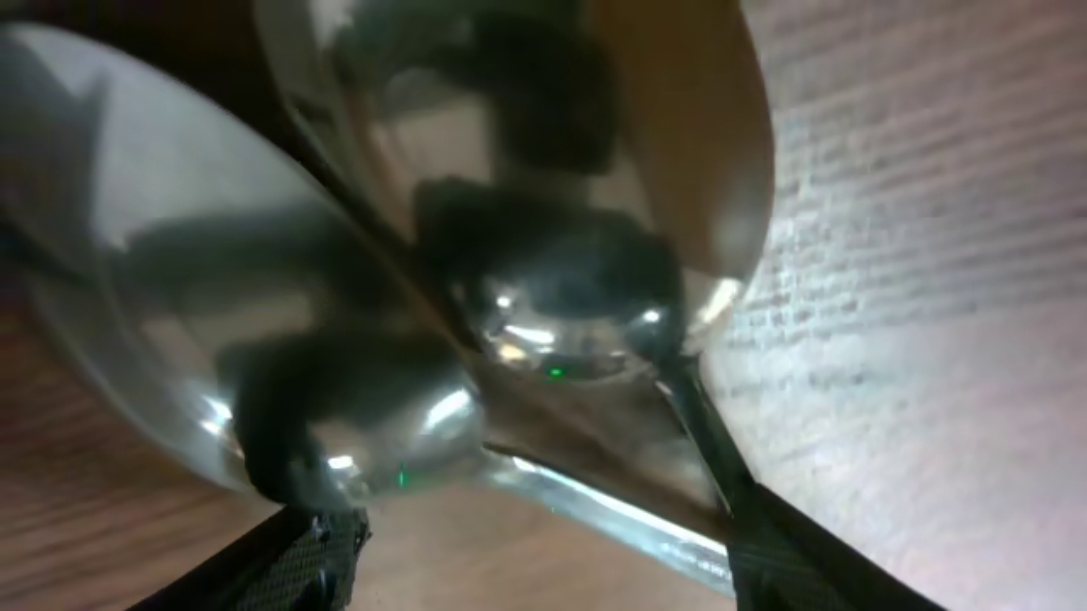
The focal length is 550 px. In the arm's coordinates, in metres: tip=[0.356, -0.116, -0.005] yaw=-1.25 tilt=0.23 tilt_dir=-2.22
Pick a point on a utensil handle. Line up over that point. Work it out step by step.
Utensil handle: at (692, 554)
Going straight down, the gripper lands at: (533, 479)
Gap right in the image ~ 0.035 m
Gap up in the image ~ -0.031 m
Image right, in the arm's axes = (cos(yaw), sin(yaw)) = (cos(-1.25), sin(-1.25)) = (0.315, -0.949)
Image up, in the arm's axes = (-sin(yaw), cos(yaw)) = (0.949, 0.315)
Move = gap right * image right + gap up * image up = 0.035 * (0.315, -0.949) + (-0.031) * (0.949, 0.315) = (-0.018, -0.043) m
Goal = tip + move = (0.356, -0.116) + (-0.018, -0.043) = (0.338, -0.159) m
Length of the move = sqrt((-0.018)**2 + (-0.043)**2) = 0.047 m
Lined up before moving (within 0.02 m)? 0.047 >= 0.02, so no
